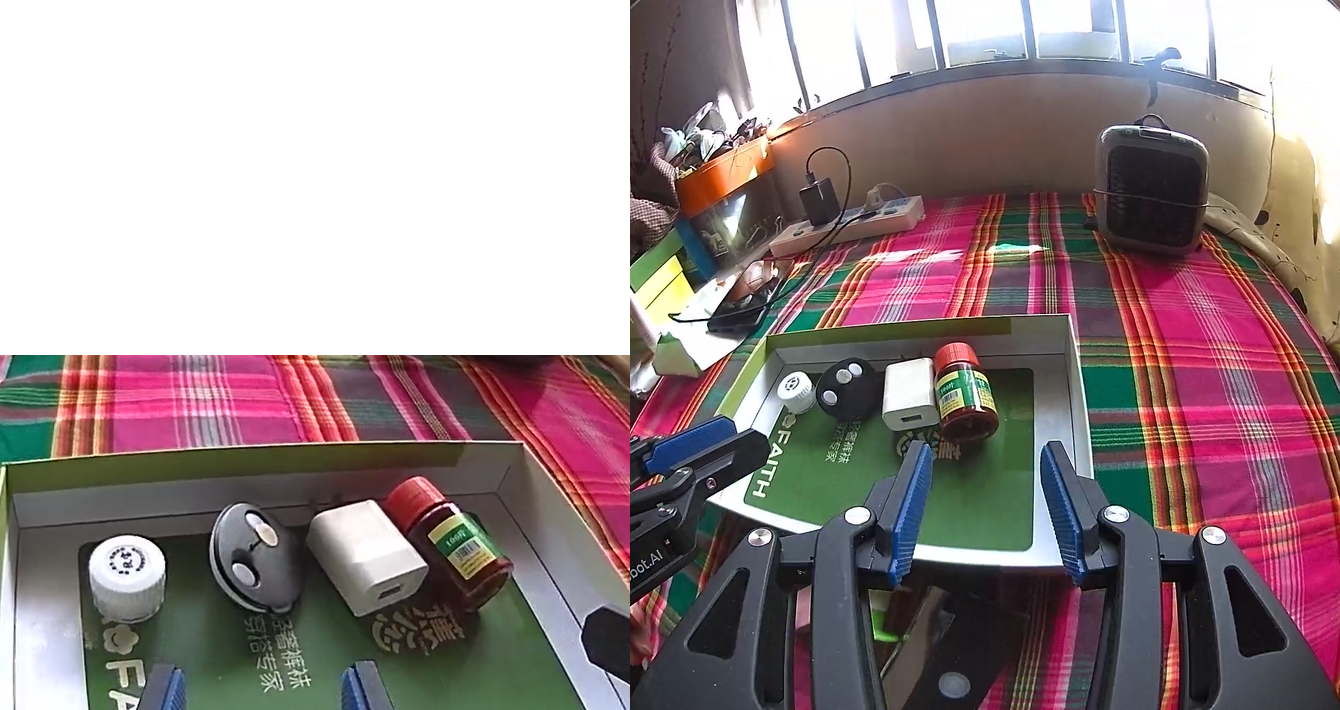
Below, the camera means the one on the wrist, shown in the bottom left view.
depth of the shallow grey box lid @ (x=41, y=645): 184 millimetres
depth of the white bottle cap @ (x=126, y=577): 187 millimetres
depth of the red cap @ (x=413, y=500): 223 millimetres
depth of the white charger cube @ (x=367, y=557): 207 millimetres
